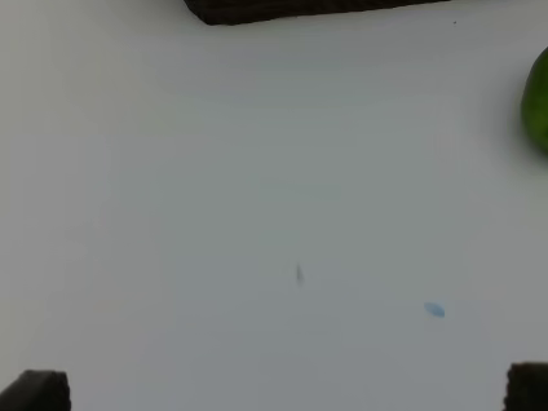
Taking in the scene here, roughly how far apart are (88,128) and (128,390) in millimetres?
154

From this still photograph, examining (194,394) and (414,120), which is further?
(414,120)

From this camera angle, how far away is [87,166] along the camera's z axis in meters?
0.409

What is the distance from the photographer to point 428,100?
43.2cm

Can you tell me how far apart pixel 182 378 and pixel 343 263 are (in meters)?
0.092

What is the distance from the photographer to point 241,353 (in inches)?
13.63

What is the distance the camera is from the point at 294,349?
347mm

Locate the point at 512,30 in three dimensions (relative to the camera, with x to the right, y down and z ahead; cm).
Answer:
(13.9, -10.2, 46.3)

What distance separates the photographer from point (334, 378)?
1.113 ft

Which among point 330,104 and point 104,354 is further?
point 330,104

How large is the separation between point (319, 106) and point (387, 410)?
0.173 metres

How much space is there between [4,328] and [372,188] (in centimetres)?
18.8

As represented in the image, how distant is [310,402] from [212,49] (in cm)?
22.1

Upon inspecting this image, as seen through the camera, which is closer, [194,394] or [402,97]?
[194,394]

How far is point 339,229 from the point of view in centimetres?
38.4

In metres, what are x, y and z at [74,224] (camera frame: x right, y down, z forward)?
(-0.099, 0.009, 0.388)

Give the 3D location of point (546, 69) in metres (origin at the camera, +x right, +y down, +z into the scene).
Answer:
(0.132, -0.067, 0.388)

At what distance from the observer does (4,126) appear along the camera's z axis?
426mm

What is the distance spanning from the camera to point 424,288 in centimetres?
36.3

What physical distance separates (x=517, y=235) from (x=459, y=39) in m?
0.137

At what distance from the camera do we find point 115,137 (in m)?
0.421
